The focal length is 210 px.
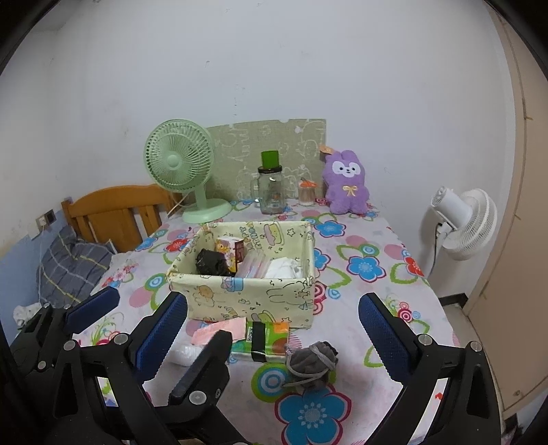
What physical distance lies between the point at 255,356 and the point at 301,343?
2.67 inches

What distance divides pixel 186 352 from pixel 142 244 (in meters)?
0.42

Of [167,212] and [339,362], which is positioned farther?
[167,212]

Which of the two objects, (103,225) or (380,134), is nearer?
(380,134)

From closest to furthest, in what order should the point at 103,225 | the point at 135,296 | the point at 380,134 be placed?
the point at 135,296 < the point at 380,134 < the point at 103,225

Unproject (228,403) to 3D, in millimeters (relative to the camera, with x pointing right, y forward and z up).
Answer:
(-52, 187, -199)

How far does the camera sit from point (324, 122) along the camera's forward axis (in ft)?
2.02

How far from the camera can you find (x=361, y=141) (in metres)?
0.63

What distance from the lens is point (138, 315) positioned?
0.31 meters

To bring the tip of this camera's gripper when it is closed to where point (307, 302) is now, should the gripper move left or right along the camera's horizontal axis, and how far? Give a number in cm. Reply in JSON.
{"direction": "right", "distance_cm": 4.2}

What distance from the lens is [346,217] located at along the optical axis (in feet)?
1.92

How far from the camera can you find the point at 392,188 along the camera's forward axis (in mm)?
693

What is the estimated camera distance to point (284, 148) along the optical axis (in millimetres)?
676

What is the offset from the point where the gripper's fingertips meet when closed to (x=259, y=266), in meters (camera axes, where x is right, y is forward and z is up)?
(-0.022, 0.207, -0.014)

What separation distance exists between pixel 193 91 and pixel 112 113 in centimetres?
42.4

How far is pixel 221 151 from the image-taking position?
2.289 ft

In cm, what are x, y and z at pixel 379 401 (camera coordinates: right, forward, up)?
(12.6, 16.5, -19.5)

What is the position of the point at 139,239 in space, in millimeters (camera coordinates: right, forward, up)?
(-660, 905, -26)

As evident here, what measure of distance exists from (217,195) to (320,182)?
0.39m

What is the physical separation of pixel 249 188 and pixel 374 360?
670 mm

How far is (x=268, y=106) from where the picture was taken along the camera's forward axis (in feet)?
2.00

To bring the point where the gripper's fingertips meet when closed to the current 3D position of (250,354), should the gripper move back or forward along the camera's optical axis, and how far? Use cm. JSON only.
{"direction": "forward", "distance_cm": 10.3}

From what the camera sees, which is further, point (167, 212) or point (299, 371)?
point (167, 212)

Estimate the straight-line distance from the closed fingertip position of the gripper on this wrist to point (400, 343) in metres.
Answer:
0.08

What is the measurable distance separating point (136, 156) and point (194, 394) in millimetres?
931

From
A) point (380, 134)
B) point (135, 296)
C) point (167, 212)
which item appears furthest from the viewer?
point (167, 212)

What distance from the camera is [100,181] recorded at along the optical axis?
77.0 centimetres
